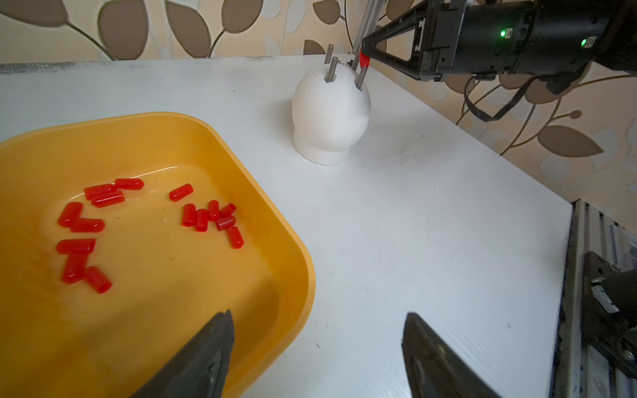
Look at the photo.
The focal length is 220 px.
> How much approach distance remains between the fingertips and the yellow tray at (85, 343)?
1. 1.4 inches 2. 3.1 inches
1
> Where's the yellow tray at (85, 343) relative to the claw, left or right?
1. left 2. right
1
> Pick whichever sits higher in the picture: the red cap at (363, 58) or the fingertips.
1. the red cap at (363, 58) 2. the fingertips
1
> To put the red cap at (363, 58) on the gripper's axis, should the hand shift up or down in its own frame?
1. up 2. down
1
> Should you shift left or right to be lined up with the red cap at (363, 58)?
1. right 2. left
1
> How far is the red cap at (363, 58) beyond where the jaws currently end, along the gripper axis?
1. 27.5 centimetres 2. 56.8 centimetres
1
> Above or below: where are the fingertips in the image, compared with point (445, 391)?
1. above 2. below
1
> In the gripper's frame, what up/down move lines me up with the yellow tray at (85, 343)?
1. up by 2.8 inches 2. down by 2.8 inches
2
